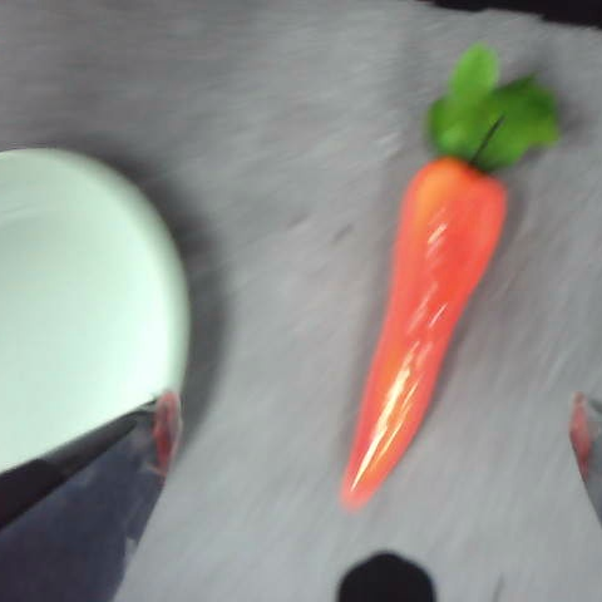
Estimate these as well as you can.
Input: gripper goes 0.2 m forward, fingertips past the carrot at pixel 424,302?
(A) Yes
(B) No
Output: A
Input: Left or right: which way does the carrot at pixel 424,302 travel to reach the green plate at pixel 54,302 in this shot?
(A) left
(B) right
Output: A
